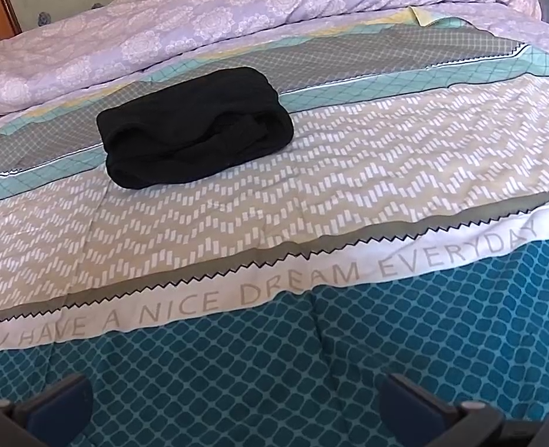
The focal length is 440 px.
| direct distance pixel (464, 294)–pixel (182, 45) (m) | 0.931 |
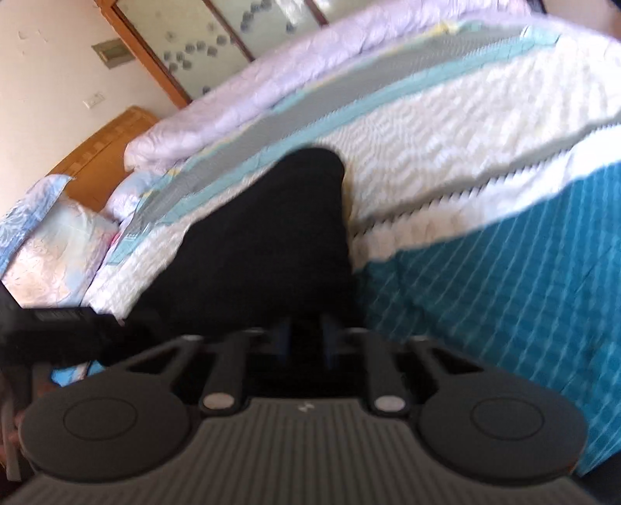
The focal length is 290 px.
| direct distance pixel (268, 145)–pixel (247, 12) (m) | 1.916 |
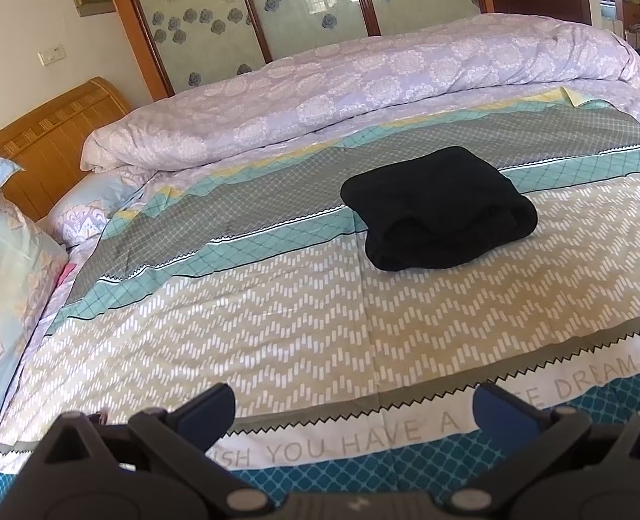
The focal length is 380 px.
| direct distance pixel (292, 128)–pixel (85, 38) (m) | 1.490 |
